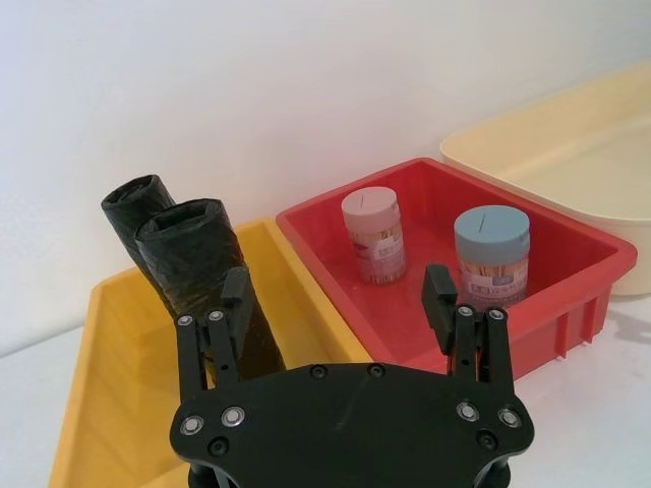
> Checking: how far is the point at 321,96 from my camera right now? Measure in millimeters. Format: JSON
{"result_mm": 443}
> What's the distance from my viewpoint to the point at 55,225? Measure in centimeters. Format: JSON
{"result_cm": 38.7}
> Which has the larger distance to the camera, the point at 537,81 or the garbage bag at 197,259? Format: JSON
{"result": "point at 537,81"}
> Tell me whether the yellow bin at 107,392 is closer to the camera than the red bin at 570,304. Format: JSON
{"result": false}
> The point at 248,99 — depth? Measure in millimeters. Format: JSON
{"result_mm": 411}
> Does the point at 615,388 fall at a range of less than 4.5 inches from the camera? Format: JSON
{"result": false}
